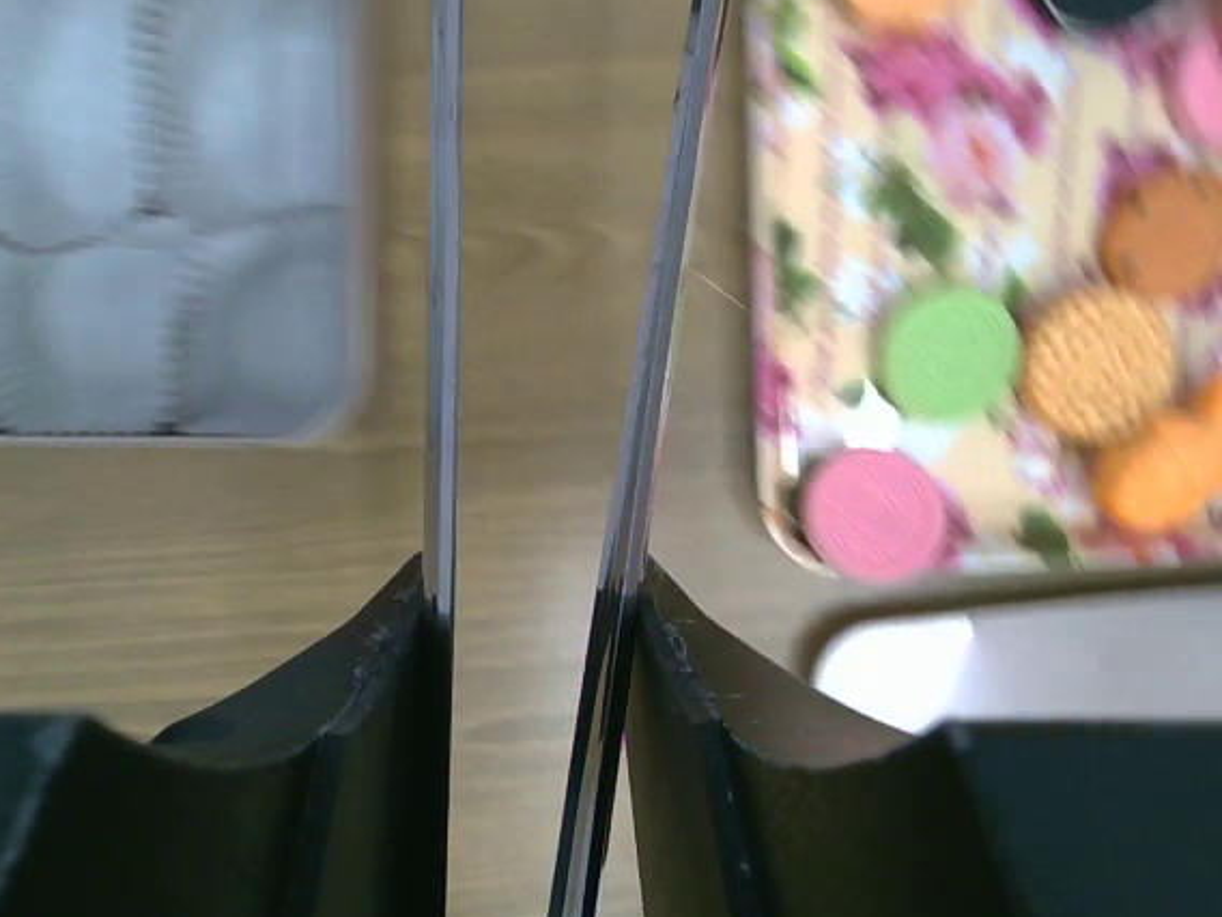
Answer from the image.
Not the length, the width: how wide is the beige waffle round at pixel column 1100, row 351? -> 4.8 centimeters
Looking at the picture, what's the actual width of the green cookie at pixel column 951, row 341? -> 4.4 centimeters
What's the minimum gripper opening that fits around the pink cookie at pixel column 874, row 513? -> 4.6 centimeters
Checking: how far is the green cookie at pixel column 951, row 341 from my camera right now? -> 26.6 centimeters
